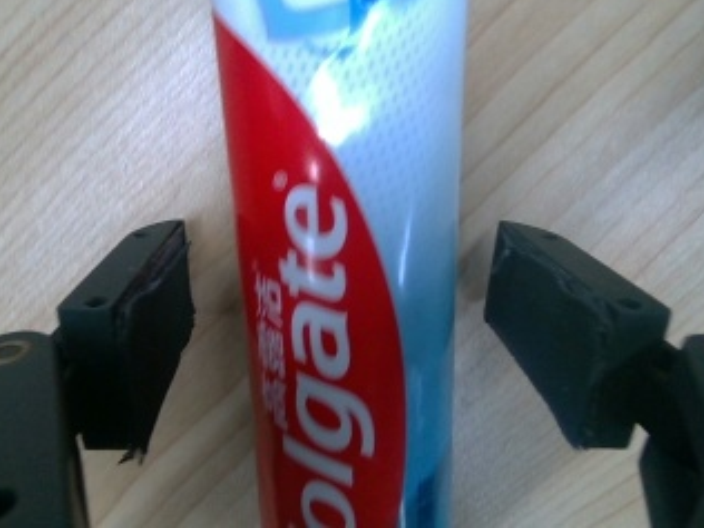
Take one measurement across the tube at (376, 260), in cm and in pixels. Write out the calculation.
Physical size ~ 3.3 cm
Endpoints: (241, 260), (455, 260)
Size in the image = 455 - 241 = 214 px
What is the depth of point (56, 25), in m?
0.095
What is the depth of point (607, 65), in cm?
10.2
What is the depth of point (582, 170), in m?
0.106
